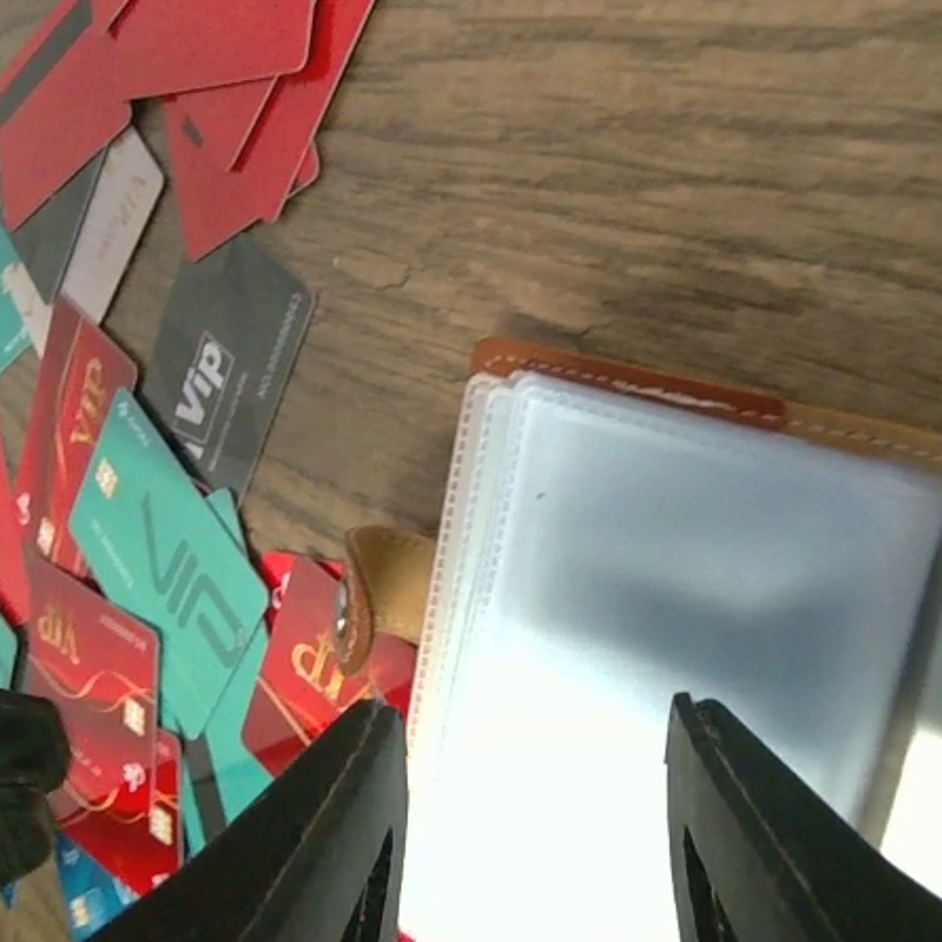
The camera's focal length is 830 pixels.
Which side of the red VIP card located at (58, 112), left or right in the image, would need padding to protect it from a sideways knock against the black VIP card located at (237, 315)?

Right.

If a sideways scanning beam hits the black VIP card located at (237, 315) after the red VIP card located at (58, 112), is it travelling toward the left or right?

Right.

When a scanner sweeps this picture from top to bottom, does it reach the black VIP card located at (237, 315) earlier than the red VIP card located at (58, 112)?

No.

Mirror this picture across its horizontal midline: is the teal credit card located at (161, 556) now right or left of centre?

Left.

If you slide a card upward over the picture from the bottom, which of the black VIP card located at (237, 315) or the red VIP card located at (58, 112) disappears later?

The red VIP card.

